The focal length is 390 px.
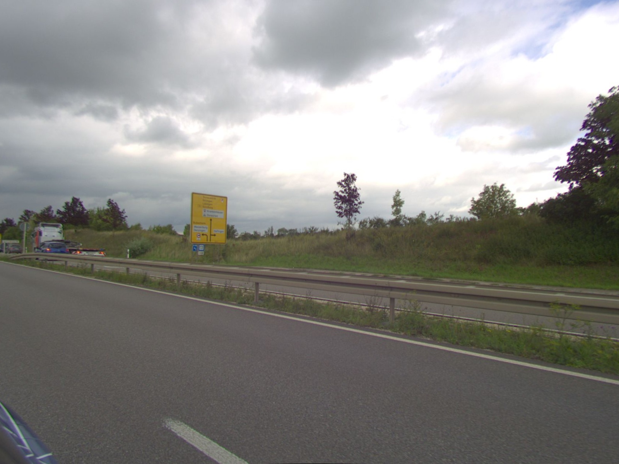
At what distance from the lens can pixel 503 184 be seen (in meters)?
30.8

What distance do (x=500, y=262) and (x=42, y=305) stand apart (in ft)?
71.8

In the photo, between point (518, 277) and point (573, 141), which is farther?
point (573, 141)

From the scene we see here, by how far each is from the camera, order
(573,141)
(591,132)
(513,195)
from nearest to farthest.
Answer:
(591,132) → (573,141) → (513,195)

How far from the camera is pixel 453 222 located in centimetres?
2903

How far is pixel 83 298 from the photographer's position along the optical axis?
1010 cm

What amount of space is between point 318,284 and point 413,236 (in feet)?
72.4

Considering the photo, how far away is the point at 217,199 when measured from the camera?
35.5 m

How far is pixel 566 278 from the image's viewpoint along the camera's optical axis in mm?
19485

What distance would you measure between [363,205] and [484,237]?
400 inches

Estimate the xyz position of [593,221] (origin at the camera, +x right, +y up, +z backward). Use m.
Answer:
(16.15, 0.57, -21.53)

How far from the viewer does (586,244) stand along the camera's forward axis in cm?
2030

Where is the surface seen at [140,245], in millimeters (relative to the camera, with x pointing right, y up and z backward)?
(-18763, -1452, -43356)

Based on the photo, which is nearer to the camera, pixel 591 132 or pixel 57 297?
pixel 57 297

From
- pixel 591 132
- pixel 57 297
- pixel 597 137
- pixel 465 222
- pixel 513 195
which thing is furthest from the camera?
pixel 513 195

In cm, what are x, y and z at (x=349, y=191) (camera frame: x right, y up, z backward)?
(329, 327, -3171)

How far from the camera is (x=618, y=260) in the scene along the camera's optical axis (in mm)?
18796

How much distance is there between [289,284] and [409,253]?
66.3ft

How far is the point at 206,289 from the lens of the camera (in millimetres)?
11679

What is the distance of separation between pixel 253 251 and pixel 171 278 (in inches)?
872

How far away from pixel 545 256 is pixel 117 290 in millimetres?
20932

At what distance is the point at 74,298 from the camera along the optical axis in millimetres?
9901
